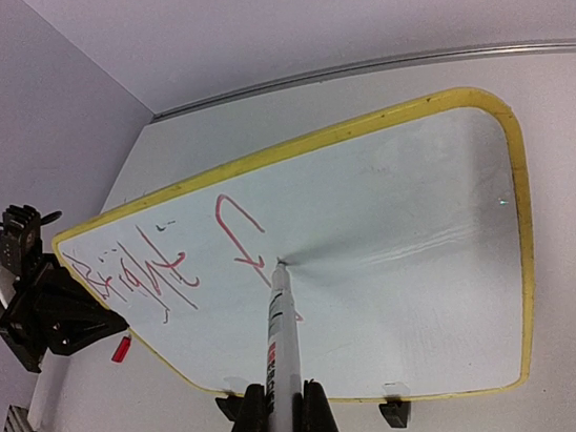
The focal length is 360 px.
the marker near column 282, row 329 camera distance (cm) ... 12
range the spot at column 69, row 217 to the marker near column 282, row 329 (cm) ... 71
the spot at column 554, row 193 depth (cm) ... 26
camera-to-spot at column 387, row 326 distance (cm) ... 18
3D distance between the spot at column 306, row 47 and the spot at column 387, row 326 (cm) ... 45
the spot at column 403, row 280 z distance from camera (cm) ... 16
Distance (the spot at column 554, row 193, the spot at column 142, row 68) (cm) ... 72
